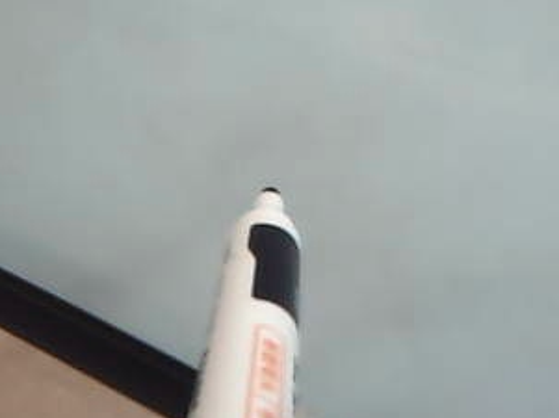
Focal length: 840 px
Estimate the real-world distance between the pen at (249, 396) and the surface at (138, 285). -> 384 millimeters
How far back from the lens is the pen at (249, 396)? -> 109 millimeters
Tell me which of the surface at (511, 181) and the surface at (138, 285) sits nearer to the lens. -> the surface at (511, 181)
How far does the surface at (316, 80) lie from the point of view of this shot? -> 377 millimeters
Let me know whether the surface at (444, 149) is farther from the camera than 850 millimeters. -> no
